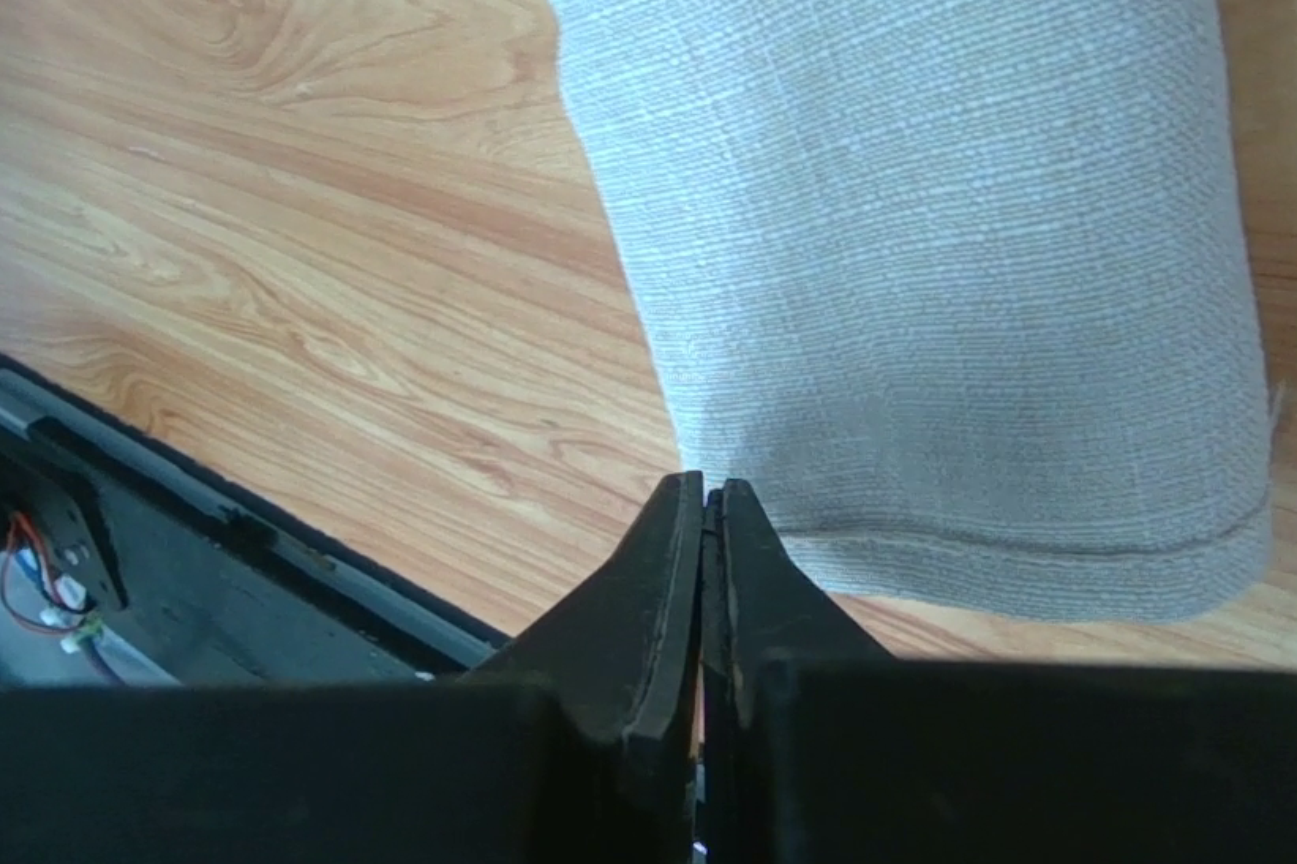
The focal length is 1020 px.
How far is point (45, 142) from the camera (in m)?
0.308
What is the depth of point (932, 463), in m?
0.138
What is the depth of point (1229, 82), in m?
0.118
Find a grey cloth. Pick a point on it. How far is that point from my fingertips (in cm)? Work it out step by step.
Where the fingertips would meet: pixel (696, 499), depth: about 14.9 cm
Grey cloth: pixel (893, 75), depth: about 12.0 cm
Ahead = object depth - fingertip depth = 12.0 - 14.9 = -2.9 cm
Right of the fingertips: about 2.3 cm
Down from the fingertips: about -5.3 cm
Distance = sqrt(ahead^2 + right^2 + down^2) = sqrt((-2.9)^2 + 2.3^2 + (-5.3)^2) = 6.5 cm
